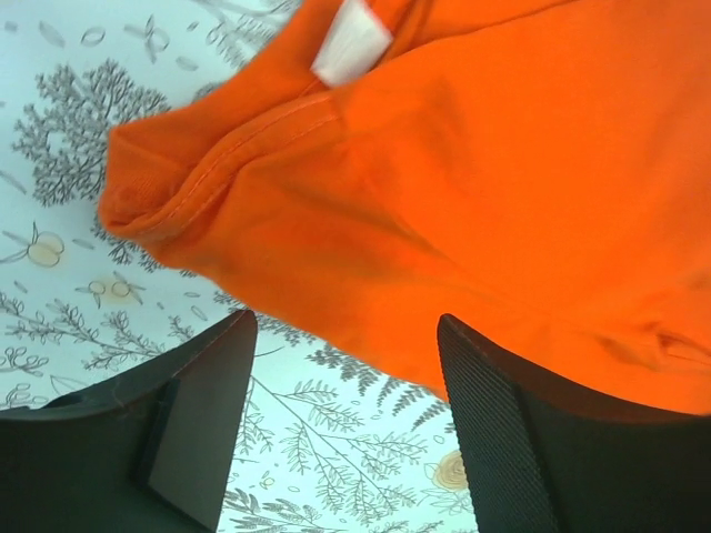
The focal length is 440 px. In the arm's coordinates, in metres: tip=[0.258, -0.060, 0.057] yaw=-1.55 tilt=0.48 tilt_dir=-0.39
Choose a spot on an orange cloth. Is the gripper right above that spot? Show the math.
Orange cloth: at (509, 178)
Where the gripper would land: (327, 279)
Error right in the picture ≈ 0.071 m
Error up in the picture ≈ 0.041 m
Picture right, in the arm's axes = (cos(yaw), sin(yaw)) = (cos(-1.55), sin(-1.55)) = (0.021, -1.000)
Picture up, in the arm's axes = (-sin(yaw), cos(yaw)) = (1.000, 0.021)
Move = error right * picture right + error up * picture up = 0.071 * (0.021, -1.000) + 0.041 * (1.000, 0.021) = (0.042, -0.070) m
New position = tip + move = (0.258, -0.060) + (0.042, -0.070) = (0.300, -0.130) m
Distance to move = sqrt(0.042^2 + (-0.070)^2) = 0.082 m
Lined up (within 0.02 m)? 0.082 >= 0.02, so no
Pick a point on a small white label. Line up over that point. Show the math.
Small white label: at (359, 39)
Where the gripper would land: (327, 279)
Error right in the picture ≈ 0.012 m
Error up in the picture ≈ 0.088 m
Picture right, in the arm's axes = (cos(yaw), sin(yaw)) = (cos(-1.55), sin(-1.55)) = (0.021, -1.000)
Picture up, in the arm's axes = (-sin(yaw), cos(yaw)) = (1.000, 0.021)
Move = error right * picture right + error up * picture up = 0.012 * (0.021, -1.000) + 0.088 * (1.000, 0.021) = (0.088, -0.010) m
New position = tip + move = (0.258, -0.060) + (0.088, -0.010) = (0.346, -0.070) m
Distance to move = sqrt(0.088^2 + (-0.010)^2) = 0.089 m
Lined up before moving (within 0.02 m)? 0.089 >= 0.02, so no
